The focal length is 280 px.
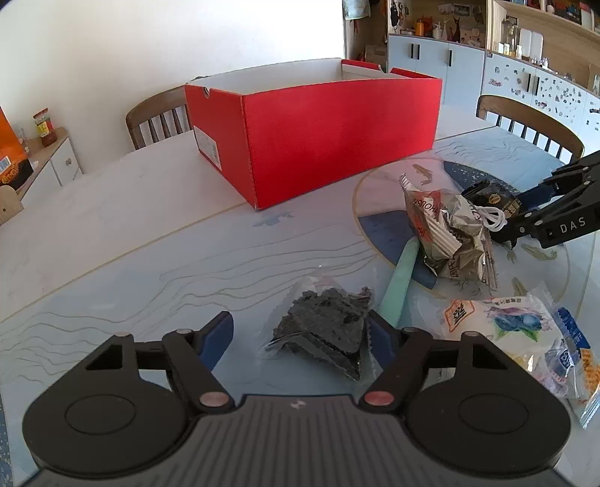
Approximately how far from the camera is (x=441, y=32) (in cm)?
170.7

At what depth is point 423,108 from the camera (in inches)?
11.64

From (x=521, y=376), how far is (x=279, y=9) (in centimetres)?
135.0

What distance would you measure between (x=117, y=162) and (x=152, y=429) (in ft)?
1.659

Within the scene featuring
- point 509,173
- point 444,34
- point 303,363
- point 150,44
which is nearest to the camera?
point 303,363

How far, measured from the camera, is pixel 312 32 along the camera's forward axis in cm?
100.8

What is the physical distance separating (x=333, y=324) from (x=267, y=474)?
0.363 ft

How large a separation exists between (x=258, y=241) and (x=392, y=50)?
274.6 cm

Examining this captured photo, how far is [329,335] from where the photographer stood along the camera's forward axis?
5.60 inches

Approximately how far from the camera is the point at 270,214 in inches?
10.14

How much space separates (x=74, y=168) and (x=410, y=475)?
1.146 metres

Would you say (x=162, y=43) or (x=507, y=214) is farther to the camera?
(x=162, y=43)

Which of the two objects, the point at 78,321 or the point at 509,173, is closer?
the point at 78,321

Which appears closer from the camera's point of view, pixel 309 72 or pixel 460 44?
pixel 309 72

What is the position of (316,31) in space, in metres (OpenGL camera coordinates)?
(0.094, 1.014, -1.012)

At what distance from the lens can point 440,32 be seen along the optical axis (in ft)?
5.606

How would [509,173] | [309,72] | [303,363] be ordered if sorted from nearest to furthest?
[303,363], [509,173], [309,72]

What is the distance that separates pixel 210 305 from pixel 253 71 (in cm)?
35.3

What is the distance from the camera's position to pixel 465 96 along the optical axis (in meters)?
1.685

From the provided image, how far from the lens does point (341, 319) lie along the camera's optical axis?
0.481 feet

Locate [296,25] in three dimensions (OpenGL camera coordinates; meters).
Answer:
(-0.002, 0.997, -0.954)

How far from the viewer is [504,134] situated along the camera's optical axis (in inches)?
17.70

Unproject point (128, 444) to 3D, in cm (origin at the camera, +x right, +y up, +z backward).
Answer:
(-3.4, -3.9, -3.8)
